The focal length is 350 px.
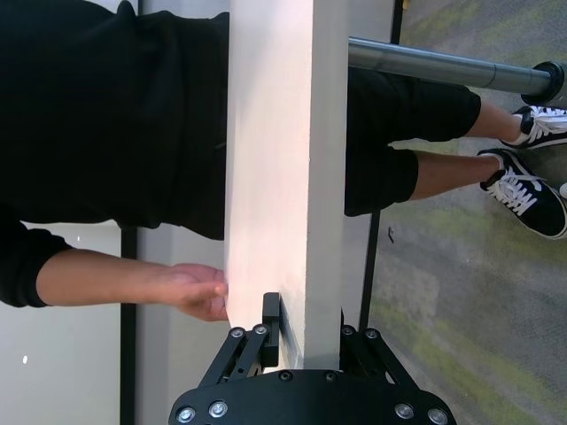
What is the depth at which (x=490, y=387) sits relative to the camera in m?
0.961

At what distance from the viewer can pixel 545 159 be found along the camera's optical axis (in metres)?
0.831

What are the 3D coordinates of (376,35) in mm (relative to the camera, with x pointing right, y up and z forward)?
(397, 735, 1406)

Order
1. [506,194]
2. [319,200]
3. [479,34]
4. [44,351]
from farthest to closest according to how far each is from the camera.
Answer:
[44,351], [479,34], [506,194], [319,200]

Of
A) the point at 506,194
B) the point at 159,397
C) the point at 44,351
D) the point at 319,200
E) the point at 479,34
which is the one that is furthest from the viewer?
the point at 159,397

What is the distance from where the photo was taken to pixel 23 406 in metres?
1.266

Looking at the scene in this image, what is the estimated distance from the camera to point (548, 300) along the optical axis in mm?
814

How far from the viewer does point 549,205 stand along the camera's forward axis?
0.764 m

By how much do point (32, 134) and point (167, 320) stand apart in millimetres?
1081

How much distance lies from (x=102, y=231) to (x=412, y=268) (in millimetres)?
1150

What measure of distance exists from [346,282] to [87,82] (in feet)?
4.443

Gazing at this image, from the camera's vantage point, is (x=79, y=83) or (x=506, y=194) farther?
(x=506, y=194)

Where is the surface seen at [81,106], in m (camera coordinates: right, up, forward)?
(-0.245, 0.136, 0.428)

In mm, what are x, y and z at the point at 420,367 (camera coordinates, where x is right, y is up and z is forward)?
(506, -542, 1241)

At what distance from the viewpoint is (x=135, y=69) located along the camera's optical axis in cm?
45.0

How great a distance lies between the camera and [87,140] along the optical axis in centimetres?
44.2

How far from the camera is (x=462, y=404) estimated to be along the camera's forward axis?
1.052 meters

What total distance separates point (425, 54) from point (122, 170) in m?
0.397

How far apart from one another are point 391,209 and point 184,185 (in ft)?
3.674

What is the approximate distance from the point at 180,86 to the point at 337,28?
15.31 inches

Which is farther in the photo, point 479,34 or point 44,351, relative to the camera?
point 44,351

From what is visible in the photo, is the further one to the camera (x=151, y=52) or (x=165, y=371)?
(x=165, y=371)

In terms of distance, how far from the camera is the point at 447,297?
112.7 cm
